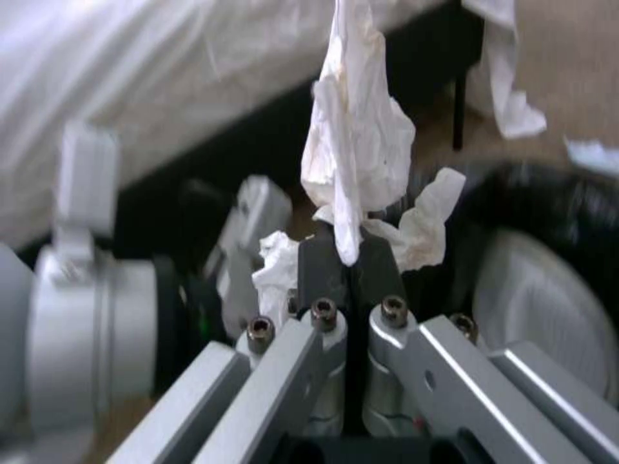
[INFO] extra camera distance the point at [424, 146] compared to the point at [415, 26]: 25 cm
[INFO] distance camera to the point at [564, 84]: 88 cm
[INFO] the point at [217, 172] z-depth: 64 cm
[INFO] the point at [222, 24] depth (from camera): 52 cm
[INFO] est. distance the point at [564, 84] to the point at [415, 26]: 55 cm
